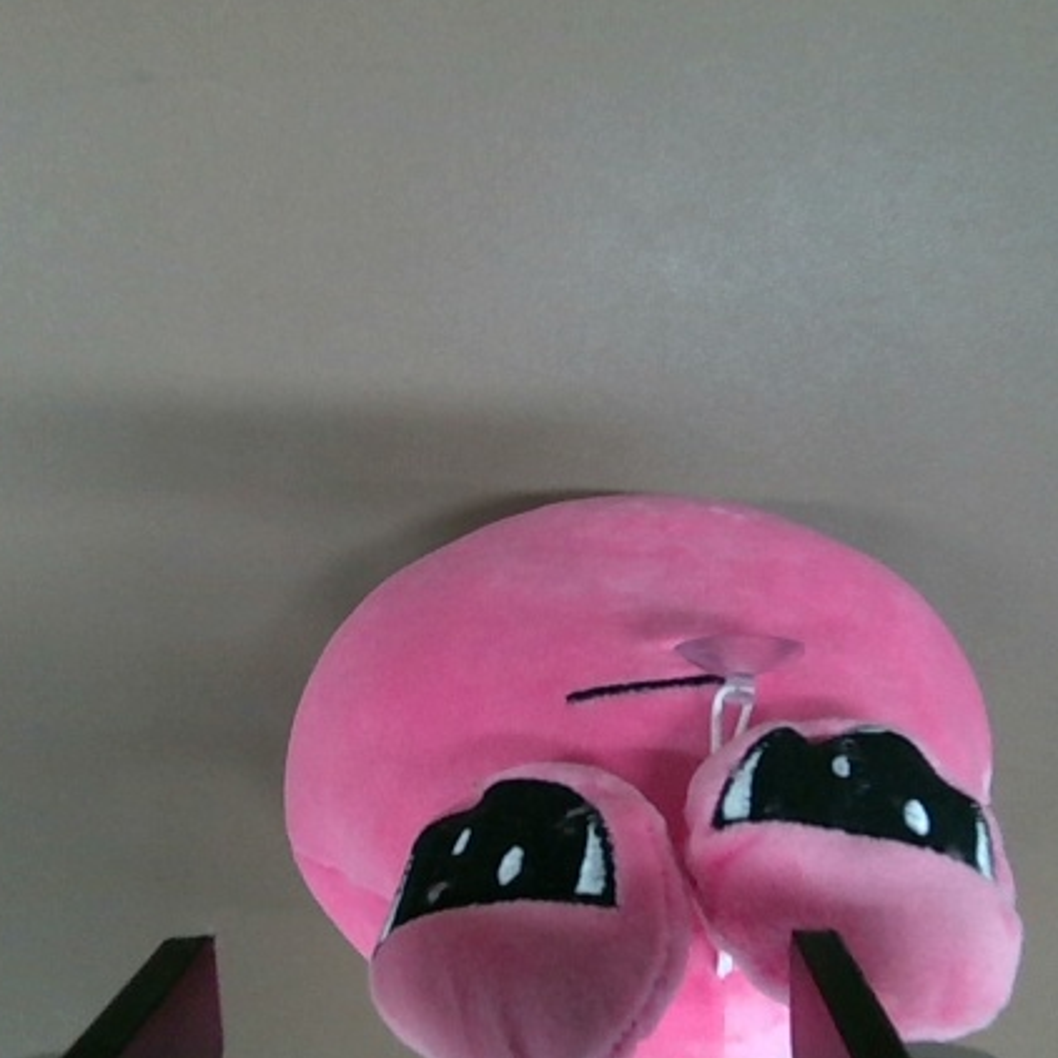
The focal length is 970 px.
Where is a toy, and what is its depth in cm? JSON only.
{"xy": [633, 738], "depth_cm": 20.3}
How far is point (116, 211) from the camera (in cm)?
29.5
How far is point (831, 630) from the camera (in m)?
0.218
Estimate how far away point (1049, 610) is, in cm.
32.3
